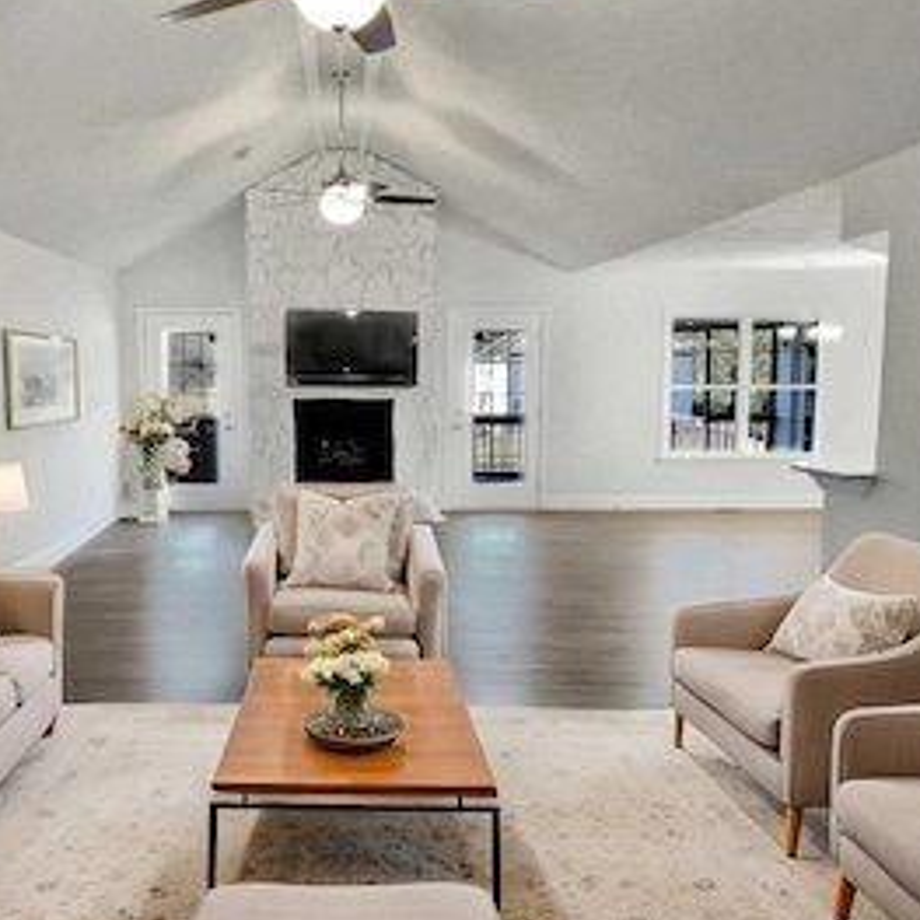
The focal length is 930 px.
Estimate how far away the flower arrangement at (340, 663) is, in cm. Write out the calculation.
Opposite edges: (346, 614), (346, 712)
Real span ≈ 30.8 cm
Span in the image = 712 - 614 = 98 px
Distance from the camera = focal length × real span / span in the image = 930 × 30.8 / 98 = 292.3 cm
